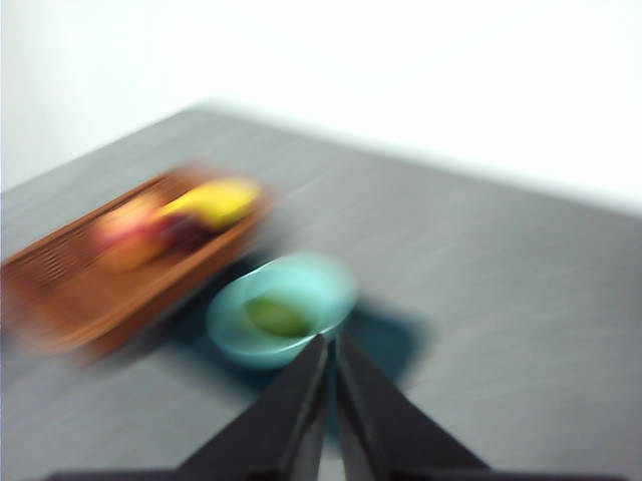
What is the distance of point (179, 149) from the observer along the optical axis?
855 mm

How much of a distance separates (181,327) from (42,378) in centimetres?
14.1

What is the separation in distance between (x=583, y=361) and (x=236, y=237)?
0.408 m

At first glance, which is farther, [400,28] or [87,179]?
[87,179]

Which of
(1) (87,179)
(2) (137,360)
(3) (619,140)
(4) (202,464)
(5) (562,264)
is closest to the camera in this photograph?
(4) (202,464)

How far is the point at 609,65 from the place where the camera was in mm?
596

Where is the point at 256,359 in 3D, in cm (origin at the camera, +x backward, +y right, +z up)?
(-46.6, -7.5, -12.4)

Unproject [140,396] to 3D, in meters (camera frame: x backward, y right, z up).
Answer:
(-0.445, -0.184, -0.154)

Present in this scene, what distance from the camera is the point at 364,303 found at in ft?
1.727

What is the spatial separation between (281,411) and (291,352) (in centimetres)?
35.9

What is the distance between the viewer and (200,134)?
90.1 centimetres

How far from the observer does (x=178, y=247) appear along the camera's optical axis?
1.876 ft

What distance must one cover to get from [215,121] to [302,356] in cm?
91.1

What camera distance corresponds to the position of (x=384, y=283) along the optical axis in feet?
1.828

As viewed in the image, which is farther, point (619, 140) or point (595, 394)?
point (619, 140)

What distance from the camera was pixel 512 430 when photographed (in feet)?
1.324

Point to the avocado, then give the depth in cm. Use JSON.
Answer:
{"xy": [277, 317], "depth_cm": 44.9}

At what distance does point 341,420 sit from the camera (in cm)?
11.0
